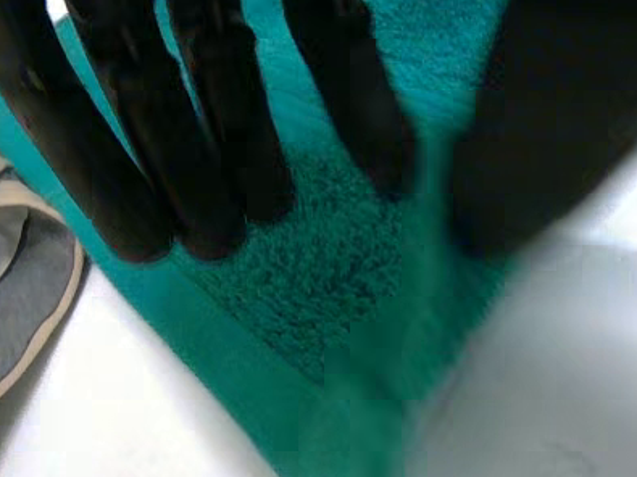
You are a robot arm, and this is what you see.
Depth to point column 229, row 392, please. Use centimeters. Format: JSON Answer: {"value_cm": 14.8}
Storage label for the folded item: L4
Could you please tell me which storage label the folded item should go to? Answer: The folded item should go to L4.
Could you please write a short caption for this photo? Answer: Dark robotic fingers over a teal towel
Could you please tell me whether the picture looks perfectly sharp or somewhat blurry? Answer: Somewhat blurry
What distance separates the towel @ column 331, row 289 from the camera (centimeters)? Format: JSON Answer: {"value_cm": 15.0}
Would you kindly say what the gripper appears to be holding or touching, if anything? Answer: Possibly touching the teal towel; contact is unclear
